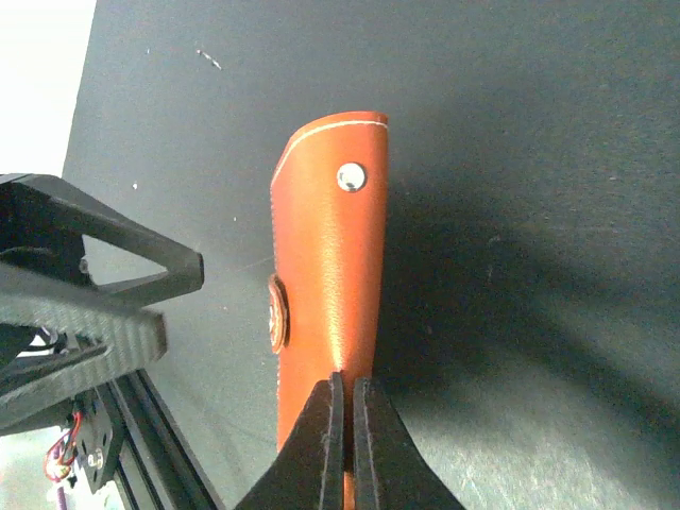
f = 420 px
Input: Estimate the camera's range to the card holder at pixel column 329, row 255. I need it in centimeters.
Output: 9.4cm
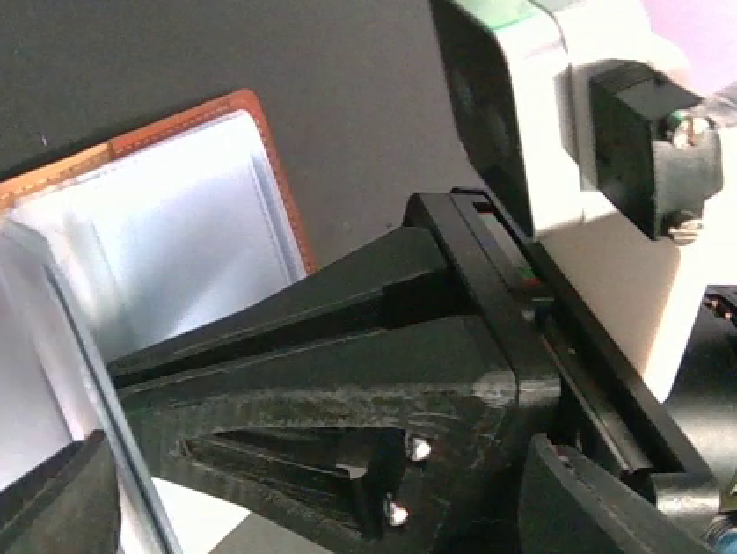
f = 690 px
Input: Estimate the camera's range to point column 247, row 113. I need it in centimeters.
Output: 18.5cm
